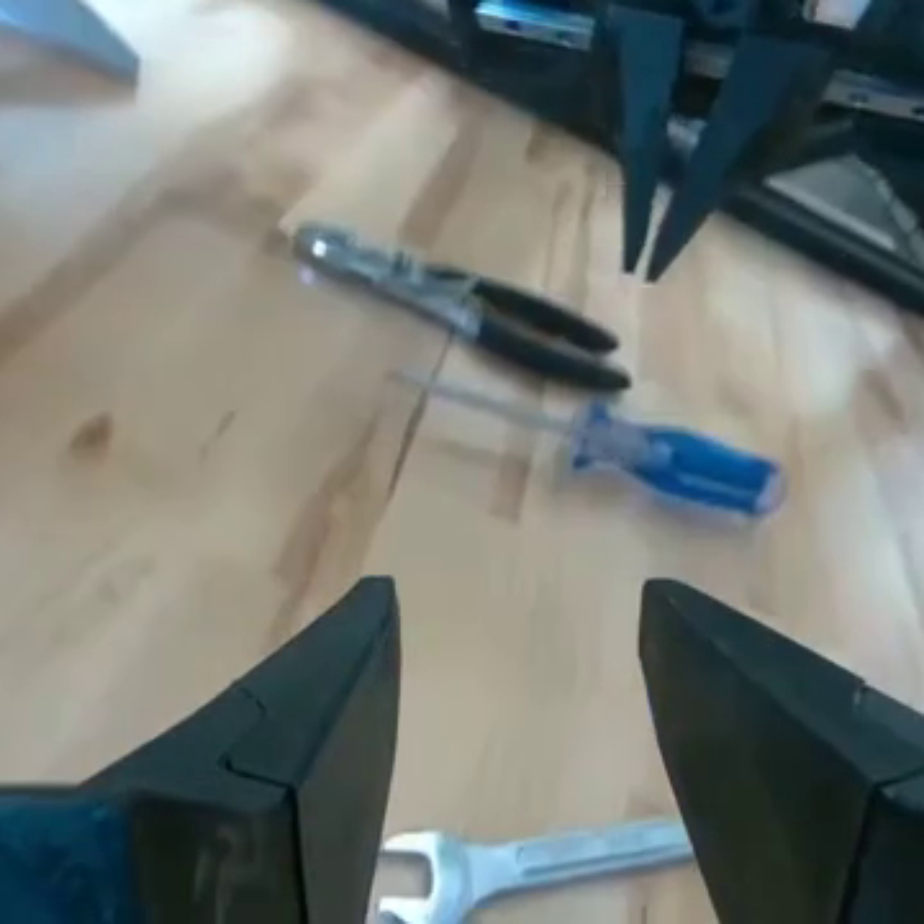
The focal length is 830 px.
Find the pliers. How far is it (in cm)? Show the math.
Pixel: (512, 322)
Edge pixels: (295, 231), (627, 374)
Size in pixels = √((627 − 295)² + (374 − 231)²) = 361 px
Real size ≈ 15.4 cm
Distance = focal length × real size / size in pixels = 830 × 15.4 / 361 = 35.4 cm
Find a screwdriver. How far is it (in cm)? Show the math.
Pixel: (678, 460)
Edge pixels: (414, 386), (784, 492)
Size in pixels = √((784 − 414)² + (492 − 386)²) = 385 px
Real size ≈ 15.4 cm
Distance = focal length × real size / size in pixels = 830 × 15.4 / 385 = 33.2 cm
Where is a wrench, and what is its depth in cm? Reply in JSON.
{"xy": [478, 871], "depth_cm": 18.4}
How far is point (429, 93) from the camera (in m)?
0.550
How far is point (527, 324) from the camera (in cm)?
37.7
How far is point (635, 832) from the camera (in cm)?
20.7
